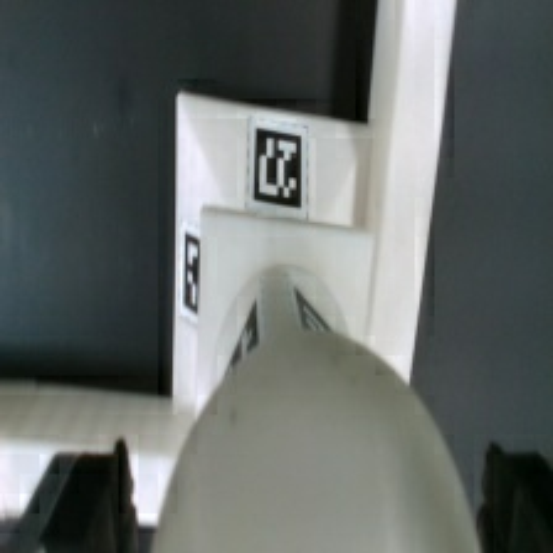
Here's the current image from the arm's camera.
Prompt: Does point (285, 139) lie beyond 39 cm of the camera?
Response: Nope.

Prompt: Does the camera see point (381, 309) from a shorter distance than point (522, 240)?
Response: Yep.

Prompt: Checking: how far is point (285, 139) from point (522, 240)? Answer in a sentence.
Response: My estimate is 12.9 cm.

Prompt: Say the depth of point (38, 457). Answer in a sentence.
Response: That's 16.4 cm.

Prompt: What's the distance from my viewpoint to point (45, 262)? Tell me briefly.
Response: Roughly 17.9 cm from the viewpoint.

